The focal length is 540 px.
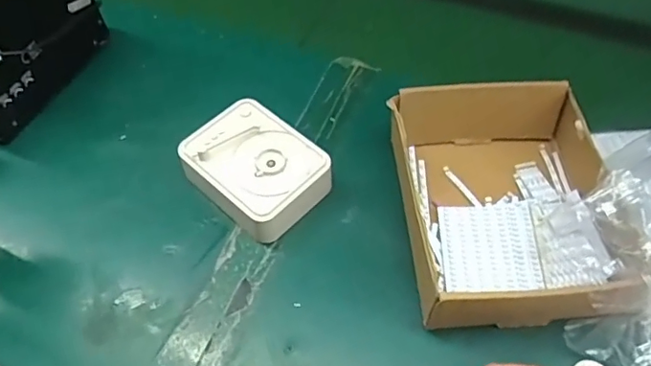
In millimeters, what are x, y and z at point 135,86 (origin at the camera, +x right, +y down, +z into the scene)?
(-218, -111, 625)

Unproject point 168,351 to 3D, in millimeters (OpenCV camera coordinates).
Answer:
(-131, 140, 454)

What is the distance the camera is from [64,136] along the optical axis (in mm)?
586

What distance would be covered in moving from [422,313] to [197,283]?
0.201m

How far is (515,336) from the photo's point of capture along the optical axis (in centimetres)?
44.7

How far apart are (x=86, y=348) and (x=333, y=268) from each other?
22.2cm

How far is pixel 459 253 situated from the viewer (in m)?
0.489

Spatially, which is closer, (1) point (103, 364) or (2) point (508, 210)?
(1) point (103, 364)

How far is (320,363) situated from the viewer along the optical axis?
1.465ft

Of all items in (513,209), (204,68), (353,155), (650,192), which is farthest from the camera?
(204,68)

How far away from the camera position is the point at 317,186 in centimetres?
53.2

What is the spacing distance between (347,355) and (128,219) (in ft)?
0.831

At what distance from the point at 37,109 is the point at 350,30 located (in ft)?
1.276

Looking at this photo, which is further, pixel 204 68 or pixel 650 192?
pixel 204 68

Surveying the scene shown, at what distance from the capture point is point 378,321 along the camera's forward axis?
0.462m

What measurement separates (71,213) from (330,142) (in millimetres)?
272

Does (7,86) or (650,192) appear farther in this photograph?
(7,86)

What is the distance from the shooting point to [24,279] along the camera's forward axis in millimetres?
502

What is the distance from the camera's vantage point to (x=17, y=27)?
0.539 m

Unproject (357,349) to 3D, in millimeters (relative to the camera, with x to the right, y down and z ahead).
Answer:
(27, 138, 450)

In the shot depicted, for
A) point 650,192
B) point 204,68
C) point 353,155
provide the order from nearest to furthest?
1. point 650,192
2. point 353,155
3. point 204,68

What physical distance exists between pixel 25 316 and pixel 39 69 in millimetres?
262

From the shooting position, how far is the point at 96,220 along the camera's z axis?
0.537 m
